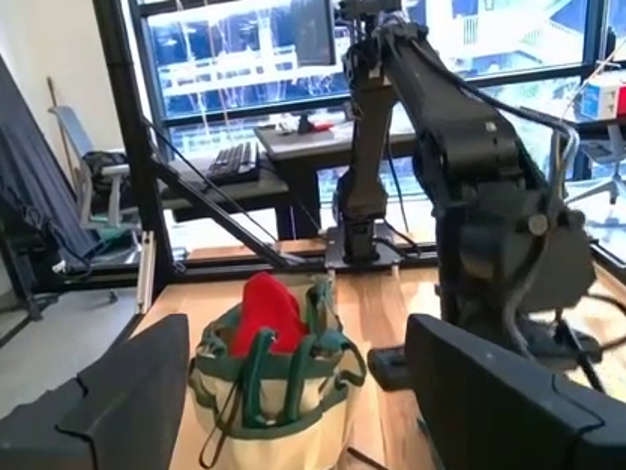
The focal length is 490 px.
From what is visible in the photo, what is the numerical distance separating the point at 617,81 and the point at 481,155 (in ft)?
7.456

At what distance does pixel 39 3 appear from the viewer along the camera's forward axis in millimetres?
3025

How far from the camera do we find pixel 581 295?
1.070 feet

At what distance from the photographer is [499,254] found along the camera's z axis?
322 millimetres

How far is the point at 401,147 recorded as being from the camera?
121.5 cm

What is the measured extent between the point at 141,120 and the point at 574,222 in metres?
0.662

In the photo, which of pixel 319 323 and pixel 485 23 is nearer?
pixel 319 323

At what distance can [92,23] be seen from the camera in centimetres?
312.8

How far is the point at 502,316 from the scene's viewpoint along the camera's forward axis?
1.152ft

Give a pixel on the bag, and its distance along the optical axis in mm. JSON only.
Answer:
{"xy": [273, 391], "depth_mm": 362}

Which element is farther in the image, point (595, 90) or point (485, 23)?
point (485, 23)

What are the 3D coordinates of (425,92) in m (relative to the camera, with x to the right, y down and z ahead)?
(0.096, -0.124, 0.437)

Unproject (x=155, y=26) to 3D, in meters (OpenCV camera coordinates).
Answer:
(-1.134, -1.497, 3.392)

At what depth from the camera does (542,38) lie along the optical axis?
3.479 metres

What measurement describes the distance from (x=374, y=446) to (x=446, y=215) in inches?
9.75

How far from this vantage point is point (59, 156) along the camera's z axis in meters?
3.157

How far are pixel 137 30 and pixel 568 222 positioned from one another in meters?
3.687

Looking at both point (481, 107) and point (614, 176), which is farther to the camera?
point (614, 176)
